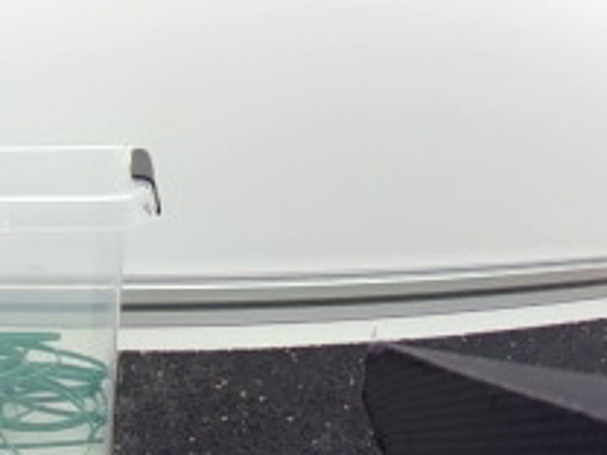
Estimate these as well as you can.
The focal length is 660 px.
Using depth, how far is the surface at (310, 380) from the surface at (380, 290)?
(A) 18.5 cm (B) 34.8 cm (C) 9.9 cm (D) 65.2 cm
(A)
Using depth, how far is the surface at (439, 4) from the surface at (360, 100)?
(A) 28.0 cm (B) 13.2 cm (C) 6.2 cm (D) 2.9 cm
(B)
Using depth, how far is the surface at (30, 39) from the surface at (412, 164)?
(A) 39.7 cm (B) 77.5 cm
(A)
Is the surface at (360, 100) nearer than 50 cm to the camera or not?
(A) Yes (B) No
(B)
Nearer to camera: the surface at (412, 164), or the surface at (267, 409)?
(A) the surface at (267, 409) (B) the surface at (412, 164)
(A)
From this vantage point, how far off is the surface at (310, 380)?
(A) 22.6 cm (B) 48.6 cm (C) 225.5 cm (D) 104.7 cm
(B)
